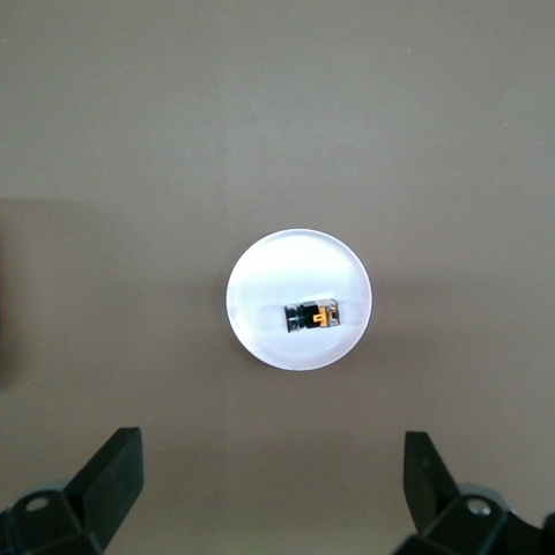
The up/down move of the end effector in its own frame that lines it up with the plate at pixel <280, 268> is 1.0 inches up.
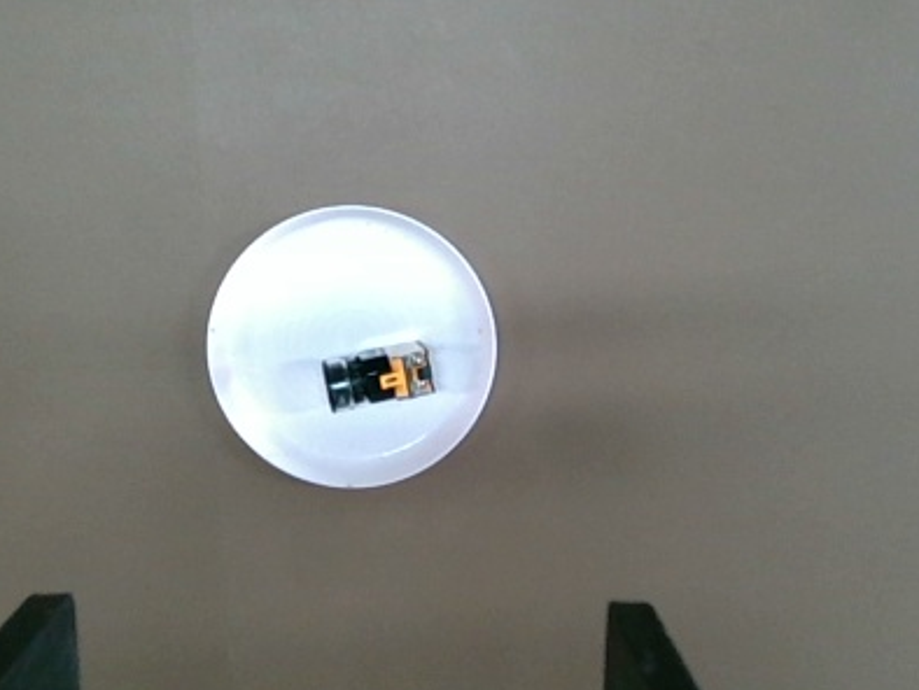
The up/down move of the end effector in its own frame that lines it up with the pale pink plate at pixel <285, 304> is 0.2 inches up.
